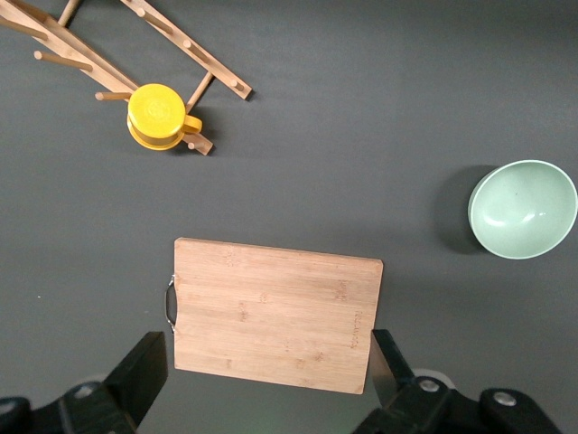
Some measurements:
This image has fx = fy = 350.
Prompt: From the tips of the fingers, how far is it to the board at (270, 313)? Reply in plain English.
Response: The gap from the gripper tips to the board at (270, 313) is around 41.6 cm.

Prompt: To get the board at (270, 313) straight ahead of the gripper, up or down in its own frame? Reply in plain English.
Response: For pointing at the board at (270, 313), the required vertical shift in the gripper frame is down.

